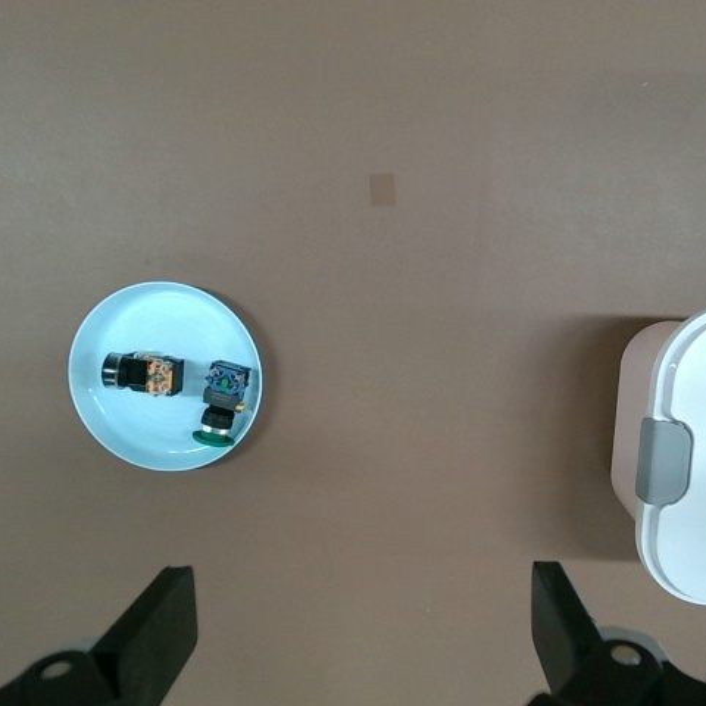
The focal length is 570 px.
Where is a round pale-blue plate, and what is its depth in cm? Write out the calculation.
Location: (174, 319)
Endpoints: (68, 377), (261, 377)
Span in pixels = 261 - 68 = 193 px
Physical span ≈ 18.4 cm
Distance from the camera = focal length * physical span / span in pixels = 570 * 18.4 / 193 = 54.3 cm
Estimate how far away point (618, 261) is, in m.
0.552
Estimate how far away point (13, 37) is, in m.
0.519
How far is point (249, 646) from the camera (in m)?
0.604
